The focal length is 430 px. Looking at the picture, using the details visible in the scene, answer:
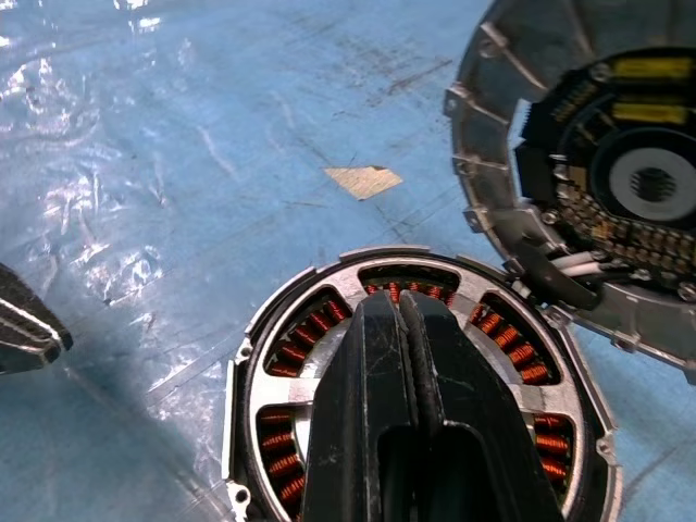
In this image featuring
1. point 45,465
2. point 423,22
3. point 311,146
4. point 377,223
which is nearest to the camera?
point 45,465

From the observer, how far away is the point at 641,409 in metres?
0.14

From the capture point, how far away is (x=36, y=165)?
203 millimetres

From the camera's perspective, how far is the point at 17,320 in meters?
0.09

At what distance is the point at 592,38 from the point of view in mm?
77

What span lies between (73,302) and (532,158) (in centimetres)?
16.0

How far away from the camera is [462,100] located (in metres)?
0.10

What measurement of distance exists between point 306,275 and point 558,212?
0.07 metres

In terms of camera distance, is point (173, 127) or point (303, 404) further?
point (173, 127)

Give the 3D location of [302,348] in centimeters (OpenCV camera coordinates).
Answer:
(-1.1, 2.3, 12.0)

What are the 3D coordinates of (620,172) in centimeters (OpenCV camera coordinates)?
(5.6, -1.9, 8.7)

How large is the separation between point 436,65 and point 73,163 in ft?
0.68

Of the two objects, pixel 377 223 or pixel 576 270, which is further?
pixel 377 223

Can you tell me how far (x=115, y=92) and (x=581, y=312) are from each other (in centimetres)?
25.5

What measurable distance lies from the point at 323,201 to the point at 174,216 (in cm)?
6.5

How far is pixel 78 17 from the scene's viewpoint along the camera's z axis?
295 mm

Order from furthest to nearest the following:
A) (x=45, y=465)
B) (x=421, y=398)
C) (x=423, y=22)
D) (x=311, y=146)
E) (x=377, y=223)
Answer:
(x=423, y=22)
(x=311, y=146)
(x=377, y=223)
(x=45, y=465)
(x=421, y=398)

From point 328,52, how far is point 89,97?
142mm

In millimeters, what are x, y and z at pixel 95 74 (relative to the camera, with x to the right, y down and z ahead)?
(-147, -113, 252)

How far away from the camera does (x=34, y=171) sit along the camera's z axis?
201mm

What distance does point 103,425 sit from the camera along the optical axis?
135mm

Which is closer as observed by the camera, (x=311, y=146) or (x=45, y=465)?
(x=45, y=465)

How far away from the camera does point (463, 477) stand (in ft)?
0.19
